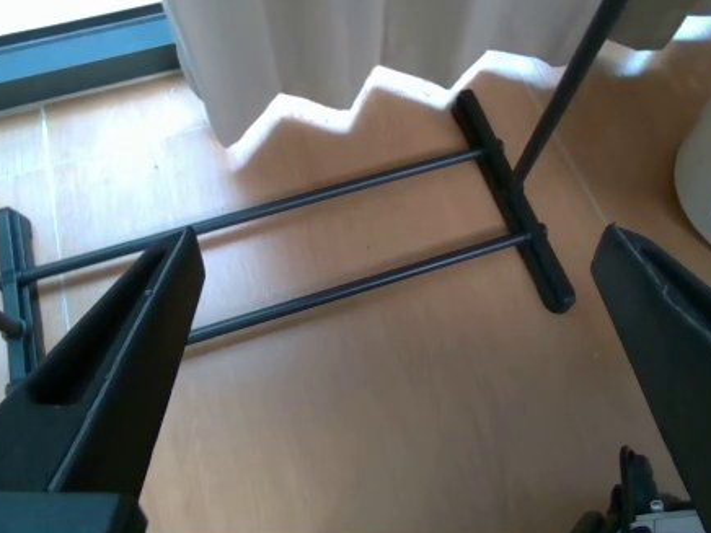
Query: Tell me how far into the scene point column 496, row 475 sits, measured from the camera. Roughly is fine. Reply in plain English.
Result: That's 699mm.
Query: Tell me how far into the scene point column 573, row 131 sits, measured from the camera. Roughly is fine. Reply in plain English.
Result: That's 924mm.
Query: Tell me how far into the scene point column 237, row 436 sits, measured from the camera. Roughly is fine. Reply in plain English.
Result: That's 714mm.
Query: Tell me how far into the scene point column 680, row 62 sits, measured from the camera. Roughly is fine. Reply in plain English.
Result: That's 1001mm.
